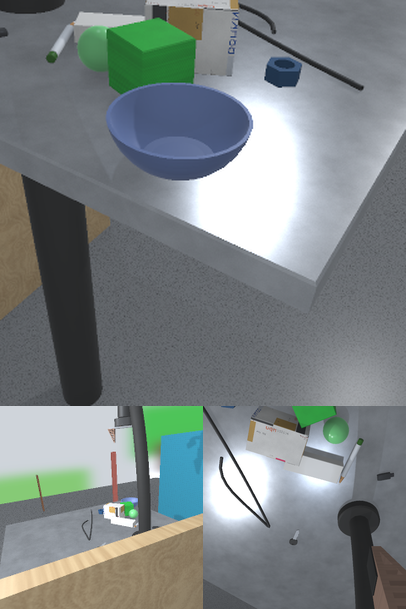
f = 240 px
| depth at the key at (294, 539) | 58 centimetres. |
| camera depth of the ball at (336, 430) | 38 centimetres. |
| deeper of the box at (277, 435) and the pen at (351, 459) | The pen. |
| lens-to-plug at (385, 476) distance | 46 centimetres. |
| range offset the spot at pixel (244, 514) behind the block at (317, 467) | 11 centimetres. |
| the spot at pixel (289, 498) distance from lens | 52 centimetres. |
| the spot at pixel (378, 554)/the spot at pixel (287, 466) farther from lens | The spot at pixel (287, 466). |
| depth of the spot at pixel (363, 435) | 42 centimetres. |
